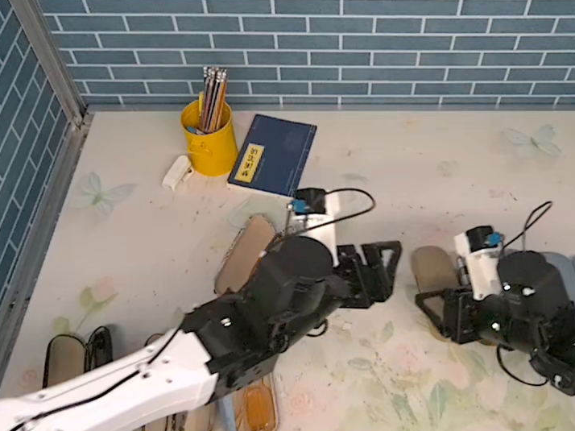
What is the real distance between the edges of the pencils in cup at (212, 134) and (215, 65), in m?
0.12
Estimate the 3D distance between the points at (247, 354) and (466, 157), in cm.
70.9
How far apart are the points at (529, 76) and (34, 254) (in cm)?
100.3
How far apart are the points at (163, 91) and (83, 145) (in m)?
0.19
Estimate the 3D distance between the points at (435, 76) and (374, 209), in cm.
66.8
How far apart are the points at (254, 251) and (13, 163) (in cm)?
45.0
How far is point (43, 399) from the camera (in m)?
0.46
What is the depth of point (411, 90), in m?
1.24
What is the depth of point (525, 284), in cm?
65.2
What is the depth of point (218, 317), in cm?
58.2
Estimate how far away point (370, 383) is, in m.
0.88
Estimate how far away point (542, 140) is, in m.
1.19
